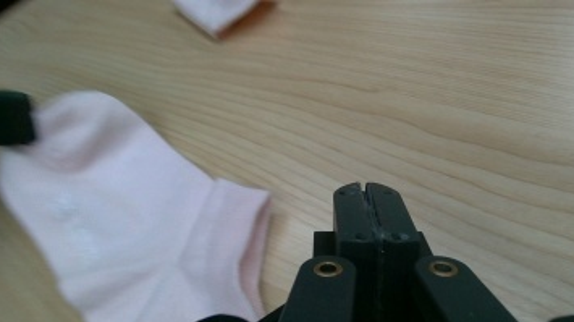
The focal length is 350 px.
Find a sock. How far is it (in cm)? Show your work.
Location: (146, 230)
Edges: (51, 267), (225, 181)
Size in the image = √((225 - 51)² + (267 - 181)²) = 194 px
Actual size ≈ 9.5 cm
Distance = focal length × actual size / size in the image = 350 × 9.5 / 194 = 17.1 cm
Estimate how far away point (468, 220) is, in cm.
13.7
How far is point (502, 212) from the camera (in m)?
0.14
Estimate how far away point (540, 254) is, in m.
0.12
